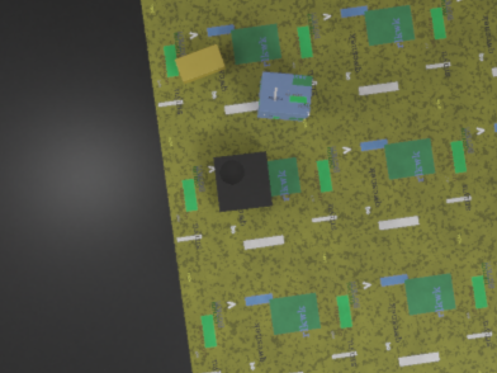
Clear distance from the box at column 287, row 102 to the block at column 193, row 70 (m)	0.08
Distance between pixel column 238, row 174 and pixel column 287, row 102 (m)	0.17
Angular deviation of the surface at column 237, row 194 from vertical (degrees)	90
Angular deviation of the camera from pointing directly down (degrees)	2
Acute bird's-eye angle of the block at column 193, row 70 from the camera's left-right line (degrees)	21
